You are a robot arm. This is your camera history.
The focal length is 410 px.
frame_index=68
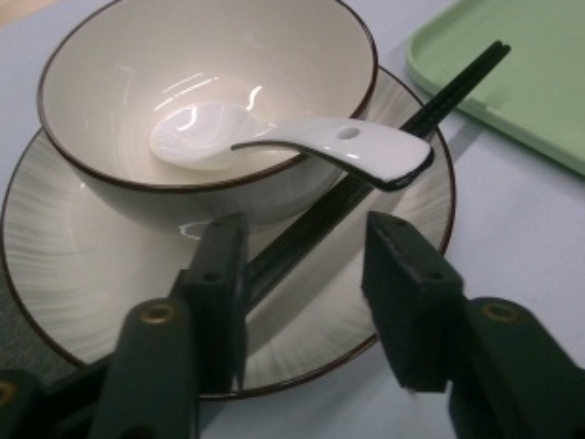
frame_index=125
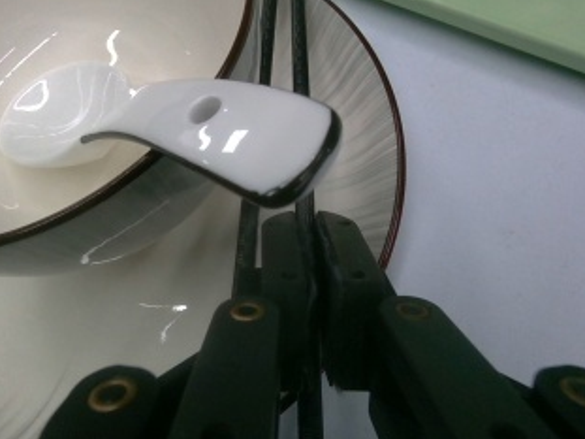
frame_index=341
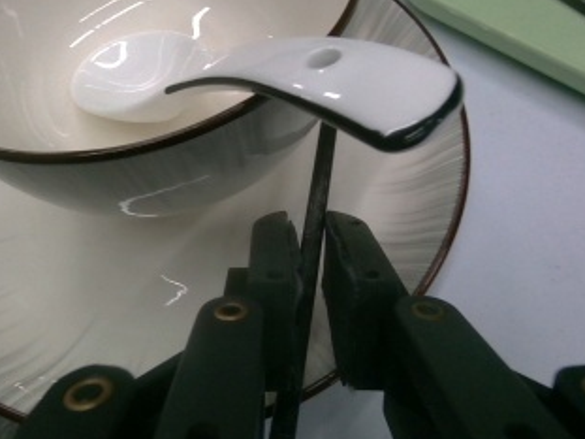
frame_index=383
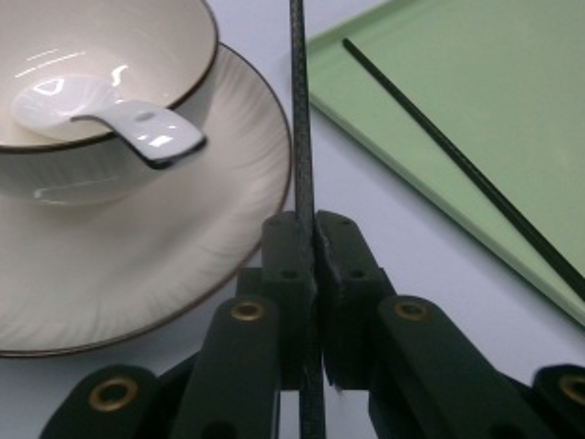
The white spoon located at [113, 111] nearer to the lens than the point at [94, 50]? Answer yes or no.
Yes

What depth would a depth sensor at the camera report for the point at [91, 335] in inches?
5

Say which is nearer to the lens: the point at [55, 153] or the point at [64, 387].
point at [55, 153]

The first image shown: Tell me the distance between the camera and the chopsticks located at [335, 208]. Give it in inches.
6

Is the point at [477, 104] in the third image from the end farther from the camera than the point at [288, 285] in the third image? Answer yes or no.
Yes

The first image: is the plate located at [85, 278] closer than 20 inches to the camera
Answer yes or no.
Yes

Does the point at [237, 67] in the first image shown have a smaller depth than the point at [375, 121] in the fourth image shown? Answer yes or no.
Yes

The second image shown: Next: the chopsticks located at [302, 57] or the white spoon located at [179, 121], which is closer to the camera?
white spoon

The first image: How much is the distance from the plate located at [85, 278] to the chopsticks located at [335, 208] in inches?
4

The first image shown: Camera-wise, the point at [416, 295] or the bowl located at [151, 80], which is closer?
point at [416, 295]

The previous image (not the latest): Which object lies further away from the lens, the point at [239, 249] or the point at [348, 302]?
point at [239, 249]

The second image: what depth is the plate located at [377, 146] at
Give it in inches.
5

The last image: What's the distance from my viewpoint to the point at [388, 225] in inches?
8

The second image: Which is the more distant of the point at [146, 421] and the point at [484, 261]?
point at [484, 261]

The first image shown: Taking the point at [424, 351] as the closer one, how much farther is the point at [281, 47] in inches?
4

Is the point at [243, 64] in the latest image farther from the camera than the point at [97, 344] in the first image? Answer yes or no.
Yes

